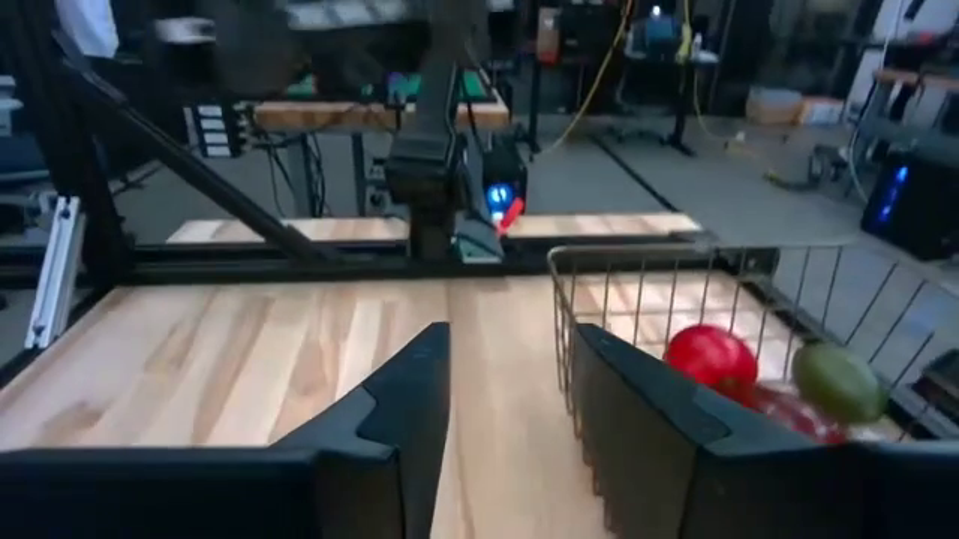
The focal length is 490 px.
gripper to the red tomato at column 708, row 352: go left or go right? Reply in plain English. -> Right!
Along the viewing direction, how far away is the red tomato at column 708, row 352? Reply in plain English. -> 36.0 cm, roughly.
